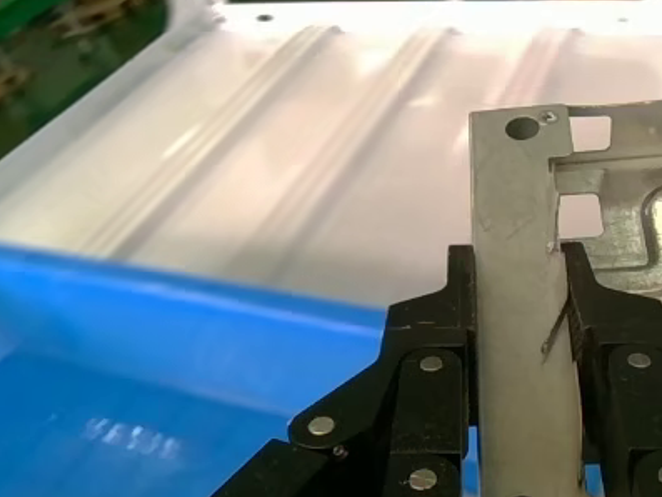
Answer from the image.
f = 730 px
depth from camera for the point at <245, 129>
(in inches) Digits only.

26.6

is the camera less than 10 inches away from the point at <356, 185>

No.

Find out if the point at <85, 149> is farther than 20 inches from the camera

Yes.

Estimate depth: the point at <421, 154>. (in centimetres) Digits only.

55.9

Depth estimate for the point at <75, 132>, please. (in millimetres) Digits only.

775

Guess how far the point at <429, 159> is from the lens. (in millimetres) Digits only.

551

